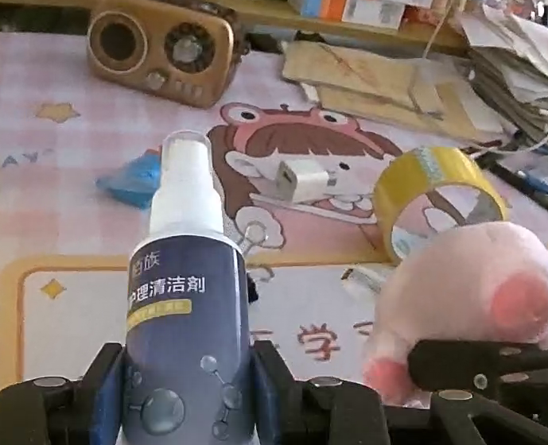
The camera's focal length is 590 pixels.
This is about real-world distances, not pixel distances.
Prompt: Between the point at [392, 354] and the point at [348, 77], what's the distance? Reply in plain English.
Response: As the crow flies, the point at [392, 354] to the point at [348, 77] is 483 millimeters.

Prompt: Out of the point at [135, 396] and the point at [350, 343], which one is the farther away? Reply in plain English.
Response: Between the point at [350, 343] and the point at [135, 396], the one that lies farther from the camera is the point at [350, 343].

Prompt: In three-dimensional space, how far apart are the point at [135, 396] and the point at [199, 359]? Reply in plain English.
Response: The vector from the point at [135, 396] to the point at [199, 359] has a length of 16 millimeters.

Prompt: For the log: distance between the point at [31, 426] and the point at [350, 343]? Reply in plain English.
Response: The actual distance between the point at [31, 426] and the point at [350, 343] is close to 279 millimeters.

